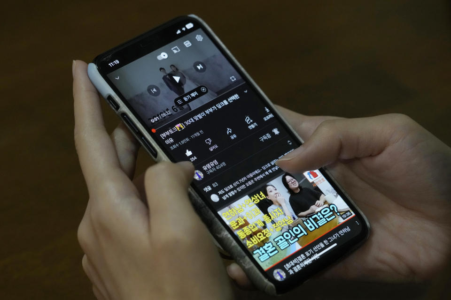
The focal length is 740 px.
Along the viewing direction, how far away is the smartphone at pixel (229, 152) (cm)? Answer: Looks like 37 cm.
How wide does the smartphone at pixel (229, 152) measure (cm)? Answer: I'd put it at 8 cm.
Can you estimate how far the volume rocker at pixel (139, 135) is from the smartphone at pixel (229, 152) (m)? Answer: Somewhere around 0.05 m.
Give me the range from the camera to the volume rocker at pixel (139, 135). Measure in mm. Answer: Looks like 364 mm.
